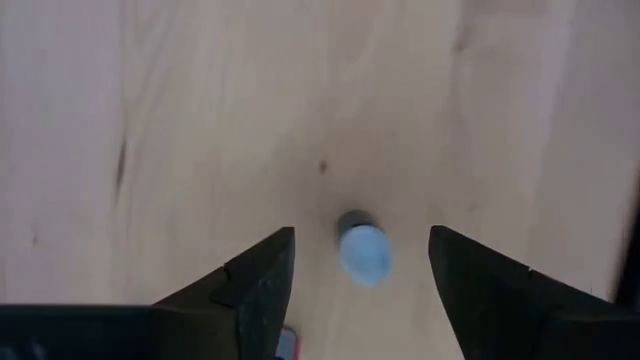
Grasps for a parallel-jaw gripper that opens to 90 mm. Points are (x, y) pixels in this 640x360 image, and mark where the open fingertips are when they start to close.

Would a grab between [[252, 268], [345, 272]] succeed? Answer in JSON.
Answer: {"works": false, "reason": "finger_hits_object"}

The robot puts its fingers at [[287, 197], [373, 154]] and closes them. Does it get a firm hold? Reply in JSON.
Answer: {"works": false, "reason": "misses"}

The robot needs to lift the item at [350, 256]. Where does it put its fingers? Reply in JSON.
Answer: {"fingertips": [[314, 253], [399, 215]]}

